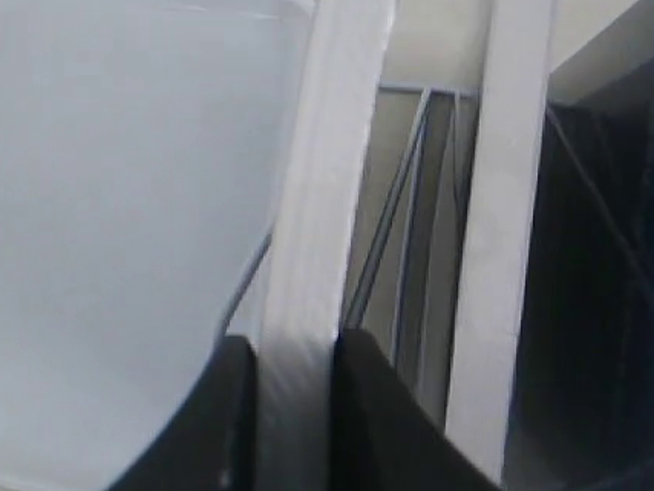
- Let me know the depth of the spot at pixel x=449, y=471. (in millimeters)
- 82 millimeters
- Of the two, the spot at pixel x=385, y=413 and the spot at pixel x=75, y=224, which one is farther back?
- the spot at pixel x=75, y=224
- Give an estimate of the distance between the spot at pixel x=183, y=384 and the spot at pixel x=385, y=413. (in millimeters)
- 287 millimeters
- What's the spatial distance between the spot at pixel x=449, y=471 and the spot at pixel x=78, y=19 in millimeters?
- 355 millimeters
- At what distance from the camera does the spot at pixel x=78, y=19 appear in millimeters?
- 377 millimeters
- Need depth of the spot at pixel x=29, y=416 from the camera. (in millimeters)
- 380 millimeters
- Could you tell me how far apart the spot at pixel x=86, y=337 and the spot at pixel x=75, y=224 really are in millimeters?
- 57 millimeters
- depth from camera for the spot at pixel x=86, y=337
(in millimeters)
- 375 millimeters
